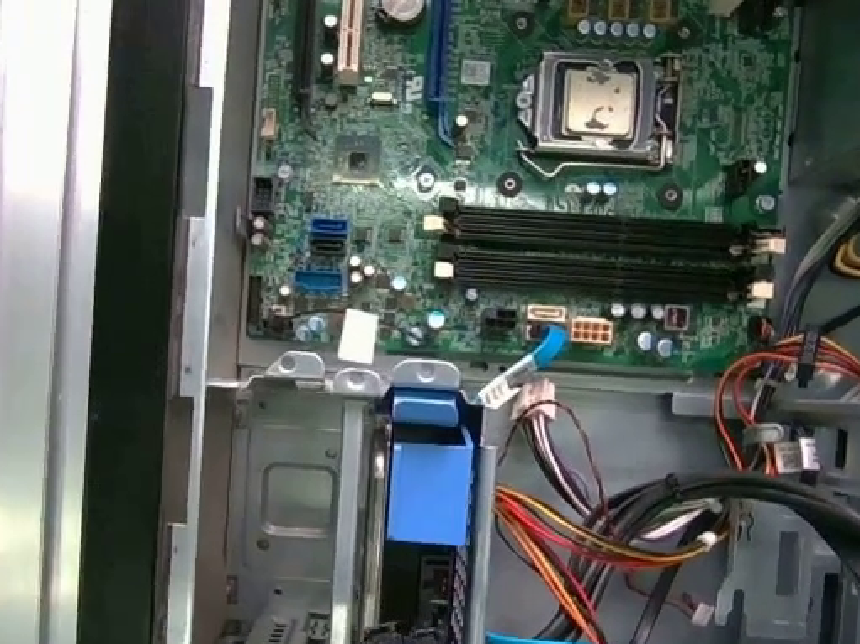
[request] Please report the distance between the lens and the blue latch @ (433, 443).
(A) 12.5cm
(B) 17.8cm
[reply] B
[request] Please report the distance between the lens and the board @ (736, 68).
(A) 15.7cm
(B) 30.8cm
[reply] B
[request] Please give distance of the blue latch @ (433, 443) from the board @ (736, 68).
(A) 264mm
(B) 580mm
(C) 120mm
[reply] A
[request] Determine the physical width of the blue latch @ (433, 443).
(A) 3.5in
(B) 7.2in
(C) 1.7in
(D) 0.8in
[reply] D
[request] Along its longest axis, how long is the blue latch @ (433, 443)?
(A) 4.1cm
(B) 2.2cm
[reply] A
